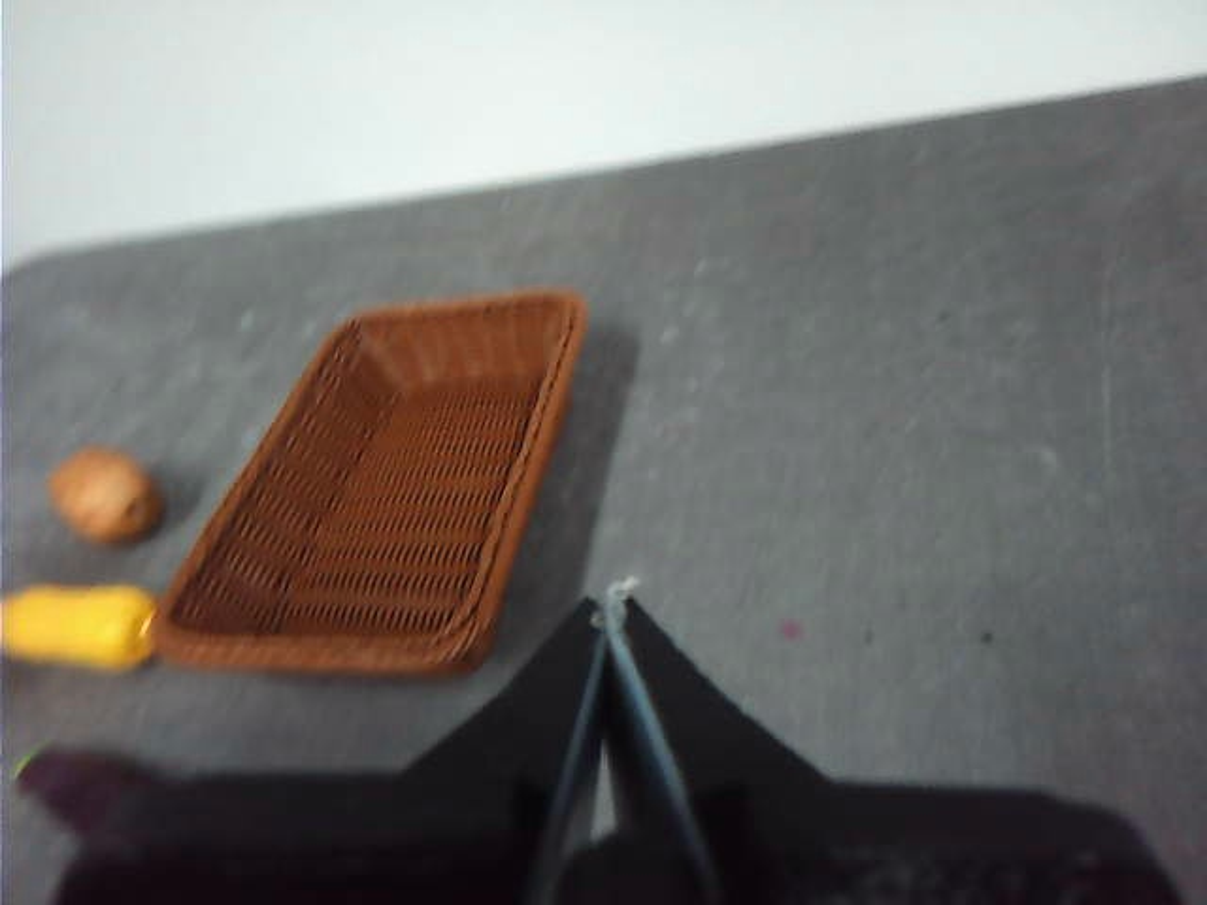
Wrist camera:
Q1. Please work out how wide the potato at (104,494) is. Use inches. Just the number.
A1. 2.8

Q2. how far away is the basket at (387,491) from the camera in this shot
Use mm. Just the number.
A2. 554

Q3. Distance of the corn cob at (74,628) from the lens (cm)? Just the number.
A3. 49.1

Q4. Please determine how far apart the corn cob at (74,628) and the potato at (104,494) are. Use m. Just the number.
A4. 0.101

